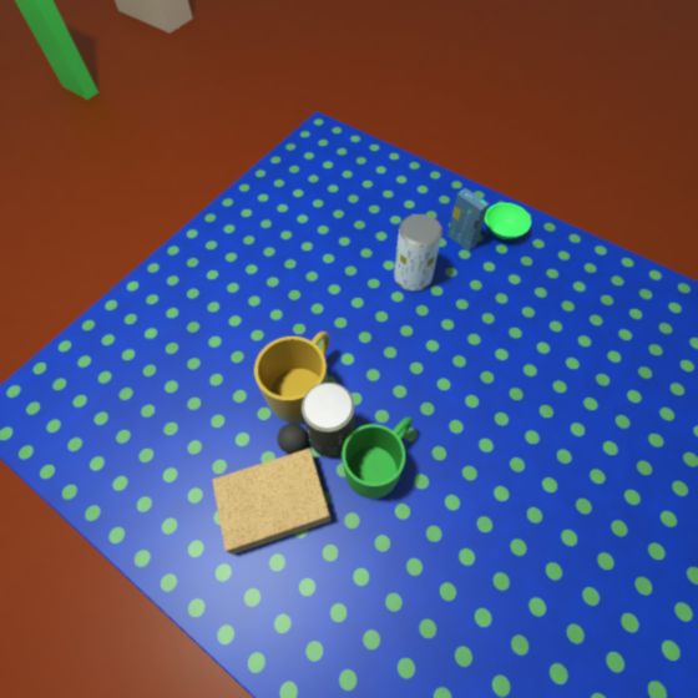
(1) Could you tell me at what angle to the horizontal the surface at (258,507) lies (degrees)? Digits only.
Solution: 0
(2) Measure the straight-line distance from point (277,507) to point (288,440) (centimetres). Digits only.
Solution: 9.0
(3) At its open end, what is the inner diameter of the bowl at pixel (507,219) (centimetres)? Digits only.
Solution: 7.5
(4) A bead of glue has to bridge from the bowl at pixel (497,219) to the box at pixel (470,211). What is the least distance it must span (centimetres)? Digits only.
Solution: 2.5
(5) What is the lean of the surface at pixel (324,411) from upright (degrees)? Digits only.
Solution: 90
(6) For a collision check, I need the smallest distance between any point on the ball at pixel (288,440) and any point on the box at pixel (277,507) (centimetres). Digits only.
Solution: 0.6
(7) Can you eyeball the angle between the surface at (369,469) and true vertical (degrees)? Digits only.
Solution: 90
